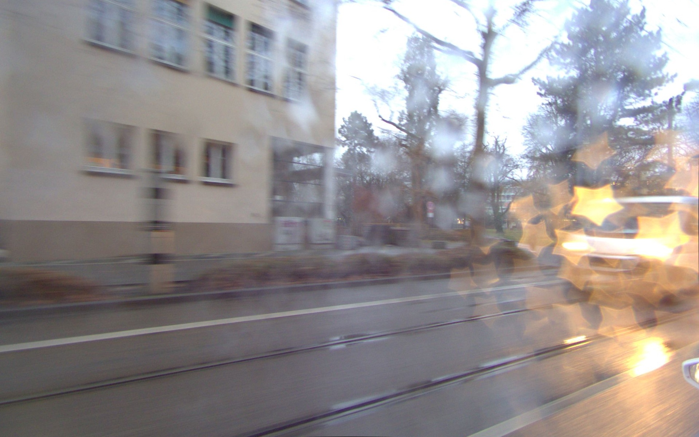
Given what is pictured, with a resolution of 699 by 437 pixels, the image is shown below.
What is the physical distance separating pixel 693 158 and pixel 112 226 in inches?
1467

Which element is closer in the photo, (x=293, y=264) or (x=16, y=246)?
(x=293, y=264)

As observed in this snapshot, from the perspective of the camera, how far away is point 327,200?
676 inches

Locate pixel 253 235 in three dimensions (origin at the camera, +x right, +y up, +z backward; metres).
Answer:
(-4.01, -0.55, -14.59)

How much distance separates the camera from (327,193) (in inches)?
677

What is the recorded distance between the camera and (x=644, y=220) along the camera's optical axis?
843 cm

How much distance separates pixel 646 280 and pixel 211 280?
8.79 meters

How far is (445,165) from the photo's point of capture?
31066mm

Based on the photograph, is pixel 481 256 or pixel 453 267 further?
pixel 481 256

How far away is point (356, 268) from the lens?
904cm

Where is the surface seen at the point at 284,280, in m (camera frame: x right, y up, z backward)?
(-1.51, -1.27, -7.96)

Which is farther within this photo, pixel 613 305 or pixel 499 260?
pixel 499 260

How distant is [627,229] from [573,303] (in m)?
1.83

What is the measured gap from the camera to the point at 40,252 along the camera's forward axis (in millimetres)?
10145

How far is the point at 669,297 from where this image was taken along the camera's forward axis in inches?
283

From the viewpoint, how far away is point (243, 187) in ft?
46.8

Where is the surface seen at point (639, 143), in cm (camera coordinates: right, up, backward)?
(2481, 641, -3093)

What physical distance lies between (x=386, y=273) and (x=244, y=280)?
358 cm

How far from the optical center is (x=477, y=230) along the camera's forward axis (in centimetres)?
1164

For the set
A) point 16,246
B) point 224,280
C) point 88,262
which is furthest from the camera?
point 88,262

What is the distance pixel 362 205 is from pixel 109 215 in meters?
24.9

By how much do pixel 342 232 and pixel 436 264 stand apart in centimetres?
729

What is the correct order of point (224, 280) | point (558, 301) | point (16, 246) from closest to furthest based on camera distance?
point (224, 280), point (558, 301), point (16, 246)
